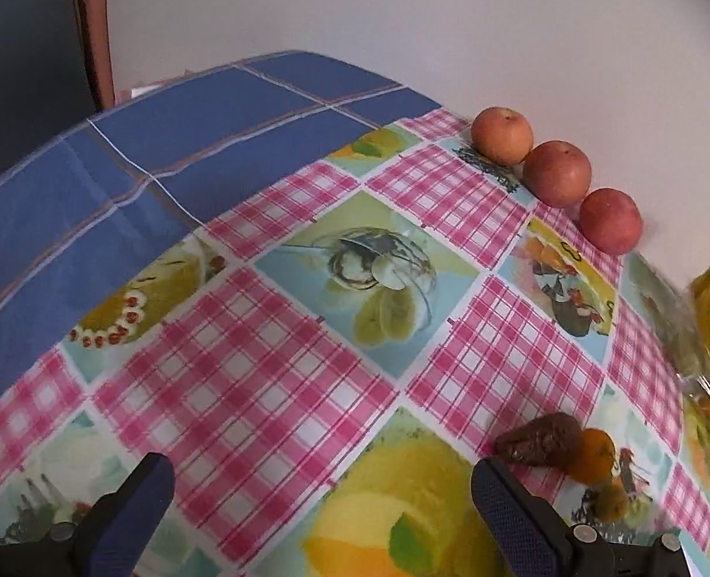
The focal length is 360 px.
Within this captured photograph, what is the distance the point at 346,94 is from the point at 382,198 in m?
0.217

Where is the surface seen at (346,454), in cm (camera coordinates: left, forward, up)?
(0.3, 16.4, -8.2)

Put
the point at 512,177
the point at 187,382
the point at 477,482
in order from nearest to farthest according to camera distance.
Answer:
the point at 477,482 < the point at 187,382 < the point at 512,177

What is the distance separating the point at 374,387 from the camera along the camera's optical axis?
187mm

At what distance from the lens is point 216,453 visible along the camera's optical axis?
0.150 metres

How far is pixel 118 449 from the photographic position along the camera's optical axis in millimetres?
137

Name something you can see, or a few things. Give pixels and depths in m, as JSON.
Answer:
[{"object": "avocado", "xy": [539, 439], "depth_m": 0.163}, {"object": "blue cloth", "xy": [110, 186], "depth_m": 0.247}]

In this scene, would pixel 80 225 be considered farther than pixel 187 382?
Yes

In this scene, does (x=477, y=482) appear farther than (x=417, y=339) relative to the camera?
No

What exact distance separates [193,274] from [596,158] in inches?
18.15

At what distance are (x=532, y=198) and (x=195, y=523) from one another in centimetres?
40.7

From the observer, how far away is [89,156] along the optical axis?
0.885 feet

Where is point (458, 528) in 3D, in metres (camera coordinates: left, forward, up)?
(-0.058, 0.150, -0.121)

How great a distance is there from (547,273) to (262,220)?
9.03 inches

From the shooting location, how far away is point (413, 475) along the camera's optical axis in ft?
0.535

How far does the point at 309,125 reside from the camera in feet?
1.117

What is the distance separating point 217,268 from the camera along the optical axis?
21.4cm

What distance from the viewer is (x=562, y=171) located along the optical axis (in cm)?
31.7
